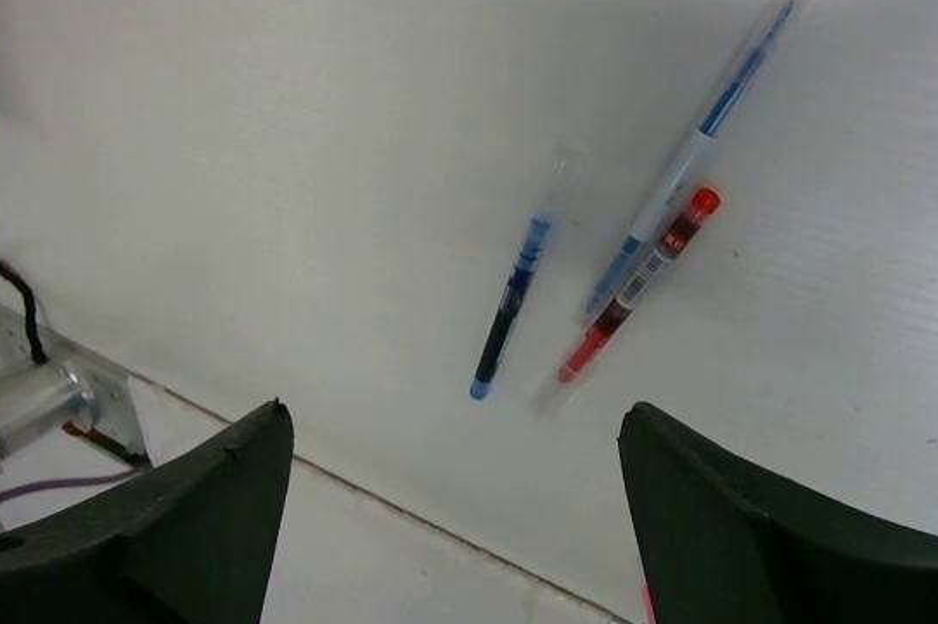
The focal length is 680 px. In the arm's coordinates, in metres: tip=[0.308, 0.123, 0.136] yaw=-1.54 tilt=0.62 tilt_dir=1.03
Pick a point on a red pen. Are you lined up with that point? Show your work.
Red pen: pixel (703, 206)
Where the gripper would land, going straight down: (655, 207)
Error right in the image ≈ 0.018 m
Error up in the image ≈ 0.004 m
Image right, in the arm's axes = (cos(yaw), sin(yaw)) = (cos(-1.54), sin(-1.54)) = (0.031, -1.000)
Image up, in the arm's axes = (-sin(yaw), cos(yaw)) = (1.000, 0.031)
Move = error right * image right + error up * image up = 0.018 * (0.031, -1.000) + 0.004 * (1.000, 0.031) = (0.005, -0.018) m
Goal = tip + move = (0.308, 0.123) + (0.005, -0.018) = (0.313, 0.105) m
Distance to move = sqrt(0.005^2 + (-0.018)^2) = 0.019 m
Lined up (within 0.02 m)? 0.019 < 0.02, so yes
